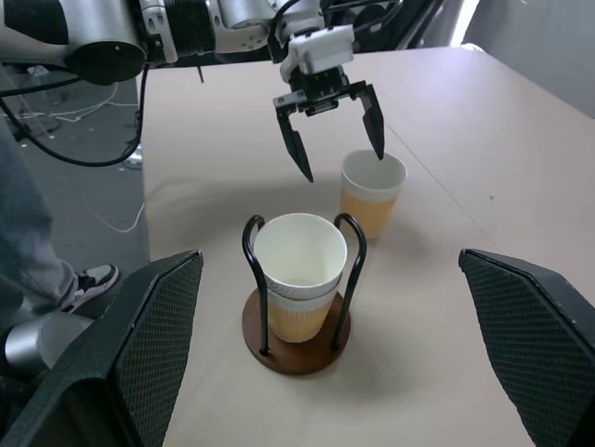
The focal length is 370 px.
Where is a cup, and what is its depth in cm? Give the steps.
Location: (366, 190)
Edge pixels: (341, 180), (394, 202)
Apparent size = √((394 - 341)² + (202 - 180)²) = 57 px
Physical size ≈ 6.1 cm
Distance from the camera = focal length × physical size / apparent size = 370 × 6.1 / 57 = 39.6 cm
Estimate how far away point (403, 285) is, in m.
0.395
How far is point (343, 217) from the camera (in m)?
0.295
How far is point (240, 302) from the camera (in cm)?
36.7
